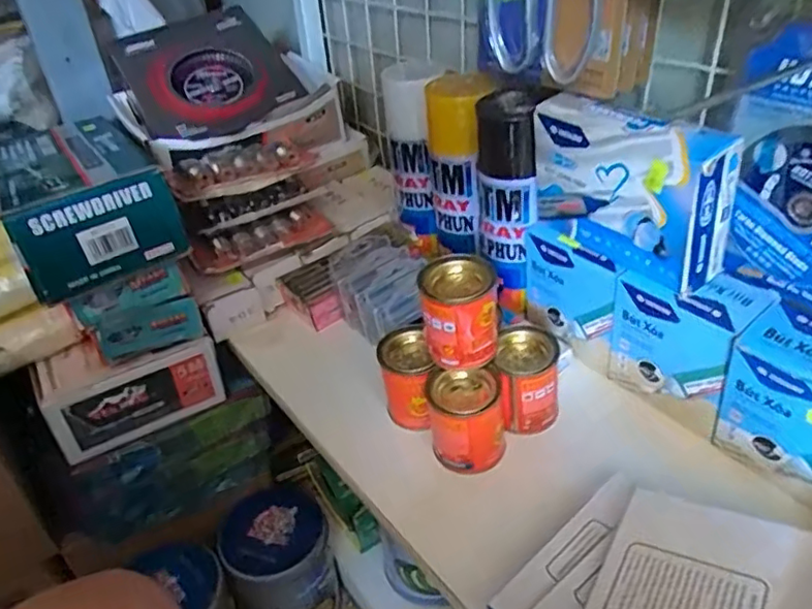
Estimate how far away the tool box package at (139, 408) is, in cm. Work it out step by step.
Opposite edges: (43, 417), (213, 344)
Physical size ≈ 17.6 cm
Size in pixels = √((213 − 43)² + (417 − 344)²) = 185 px
Focal length ≈ 620 px
Distance from the camera = focal length × physical size / size in pixels = 620 × 17.6 / 185 = 59.0 cm
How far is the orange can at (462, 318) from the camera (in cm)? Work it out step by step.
Opposite edges: (457, 254), (457, 368)
Physical size ≈ 8.5 cm
Size in pixels = 368 − 254 = 114 px
Distance from the camera = focal length × physical size / size in pixels = 620 × 8.5 / 114 = 46.2 cm
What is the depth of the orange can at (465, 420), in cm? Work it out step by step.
Opposite edges: (469, 369), (469, 474)
Physical size ≈ 7.9 cm
Size in pixels = 474 − 369 = 105 px
Distance from the camera = focal length × physical size / size in pixels = 620 × 7.9 / 105 = 46.6 cm
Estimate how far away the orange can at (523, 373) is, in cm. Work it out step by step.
Opposite edges: (528, 324), (525, 434)
Physical size ≈ 8.7 cm
Size in pixels = √((528 − 525)² + (434 − 324)²) = 110 px
Distance from the camera = focal length × physical size / size in pixels = 620 × 8.7 / 110 = 49.0 cm
